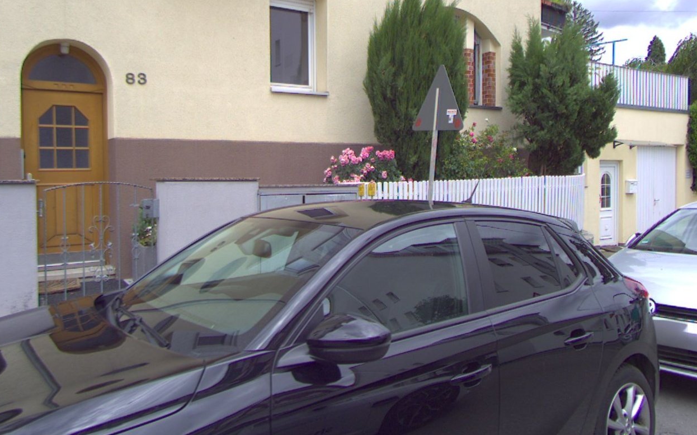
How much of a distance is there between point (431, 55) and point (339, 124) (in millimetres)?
1708

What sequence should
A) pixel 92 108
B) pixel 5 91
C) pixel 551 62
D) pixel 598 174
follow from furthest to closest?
pixel 598 174 > pixel 551 62 > pixel 92 108 > pixel 5 91

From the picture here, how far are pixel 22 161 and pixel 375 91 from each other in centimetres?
474

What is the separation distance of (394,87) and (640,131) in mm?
9499

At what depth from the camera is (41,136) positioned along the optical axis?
6401mm

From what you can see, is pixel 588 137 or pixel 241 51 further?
pixel 588 137

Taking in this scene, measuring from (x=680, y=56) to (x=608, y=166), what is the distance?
7.21 m

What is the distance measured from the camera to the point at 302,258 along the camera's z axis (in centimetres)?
347

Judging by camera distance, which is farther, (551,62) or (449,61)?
(551,62)

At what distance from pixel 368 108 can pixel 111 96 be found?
367 centimetres

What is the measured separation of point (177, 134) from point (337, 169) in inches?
87.2

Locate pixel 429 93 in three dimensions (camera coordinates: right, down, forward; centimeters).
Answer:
(94, -141, 651)

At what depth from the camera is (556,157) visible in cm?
1001

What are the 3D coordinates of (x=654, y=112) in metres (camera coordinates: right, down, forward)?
(7.90, -2.64, 14.84)

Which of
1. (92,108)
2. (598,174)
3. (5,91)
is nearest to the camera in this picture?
(5,91)

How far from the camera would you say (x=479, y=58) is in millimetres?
10719

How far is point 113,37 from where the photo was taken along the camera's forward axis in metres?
6.47

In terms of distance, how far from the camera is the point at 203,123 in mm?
7242

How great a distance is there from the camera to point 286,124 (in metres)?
7.98

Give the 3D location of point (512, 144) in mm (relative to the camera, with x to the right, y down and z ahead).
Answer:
(3103, -1347, 10726)

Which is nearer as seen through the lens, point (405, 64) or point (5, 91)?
point (5, 91)

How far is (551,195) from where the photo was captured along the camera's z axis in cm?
873

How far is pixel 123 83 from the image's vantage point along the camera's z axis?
659 cm
